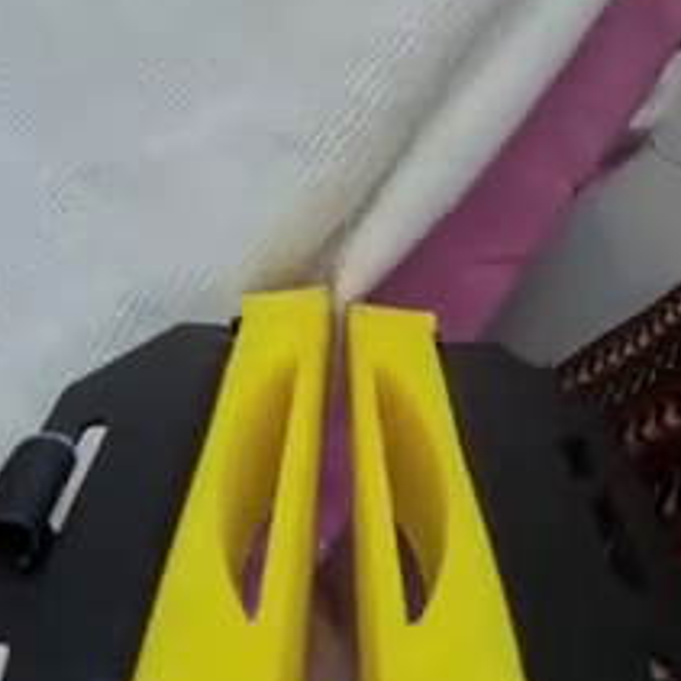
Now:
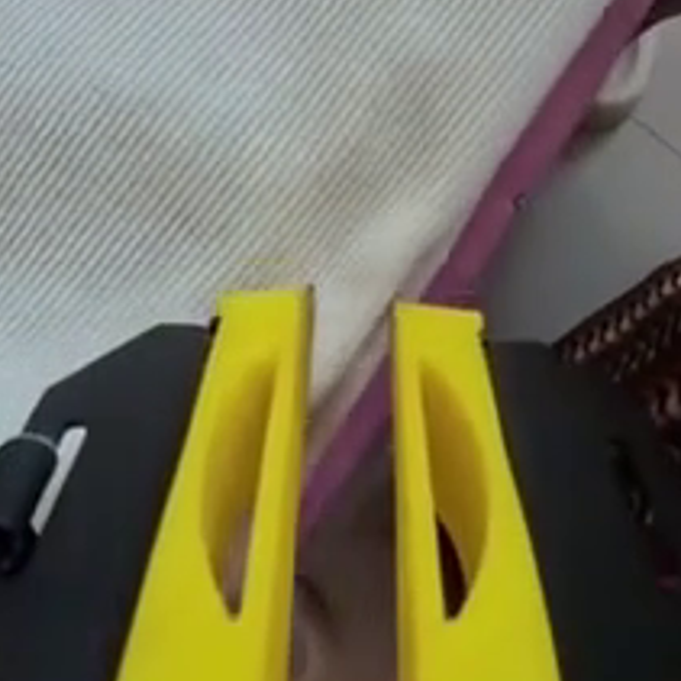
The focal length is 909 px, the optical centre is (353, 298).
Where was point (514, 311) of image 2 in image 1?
[543, 321]
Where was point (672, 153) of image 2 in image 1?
out of view
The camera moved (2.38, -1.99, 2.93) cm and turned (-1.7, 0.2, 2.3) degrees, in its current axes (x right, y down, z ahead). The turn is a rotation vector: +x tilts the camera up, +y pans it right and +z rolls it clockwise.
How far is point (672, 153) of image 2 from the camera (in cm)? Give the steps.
Match in image 1: out of view, so can't triangulate
Depth ~ 85.7 cm
